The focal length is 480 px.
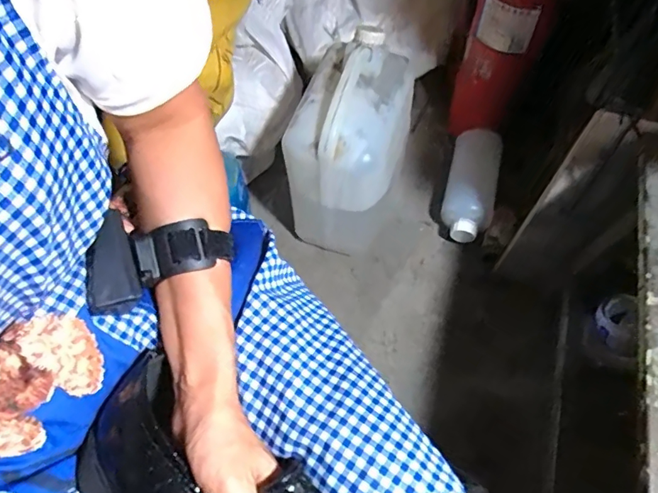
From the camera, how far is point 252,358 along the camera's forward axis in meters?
0.34

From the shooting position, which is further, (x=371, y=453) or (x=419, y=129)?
(x=419, y=129)

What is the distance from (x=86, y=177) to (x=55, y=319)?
0.10m

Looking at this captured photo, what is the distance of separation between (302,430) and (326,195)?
1.503ft

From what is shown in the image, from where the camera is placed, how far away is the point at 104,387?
0.34 m

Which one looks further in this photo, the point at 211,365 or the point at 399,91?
the point at 399,91

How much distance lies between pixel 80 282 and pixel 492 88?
2.496 ft

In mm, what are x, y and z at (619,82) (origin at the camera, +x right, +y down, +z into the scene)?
(434, -245, 716)

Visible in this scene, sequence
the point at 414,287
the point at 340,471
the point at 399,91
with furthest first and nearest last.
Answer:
1. the point at 414,287
2. the point at 399,91
3. the point at 340,471

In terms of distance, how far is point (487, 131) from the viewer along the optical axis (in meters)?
0.93

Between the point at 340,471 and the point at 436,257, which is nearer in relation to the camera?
the point at 340,471

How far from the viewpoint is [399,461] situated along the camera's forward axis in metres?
0.29

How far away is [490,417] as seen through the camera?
2.445ft

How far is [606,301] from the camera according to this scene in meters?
0.68

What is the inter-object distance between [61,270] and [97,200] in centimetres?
4.8

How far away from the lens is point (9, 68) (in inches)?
7.90

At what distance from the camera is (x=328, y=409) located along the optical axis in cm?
31.6

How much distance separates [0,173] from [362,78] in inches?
23.08

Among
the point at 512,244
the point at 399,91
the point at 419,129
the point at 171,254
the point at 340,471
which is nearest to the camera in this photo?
the point at 340,471

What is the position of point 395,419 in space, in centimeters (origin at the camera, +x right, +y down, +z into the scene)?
(4.4, 11.5, 31.8)

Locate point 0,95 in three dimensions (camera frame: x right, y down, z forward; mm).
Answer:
(-137, -63, 200)

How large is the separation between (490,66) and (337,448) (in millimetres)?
730

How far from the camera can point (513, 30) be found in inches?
28.84
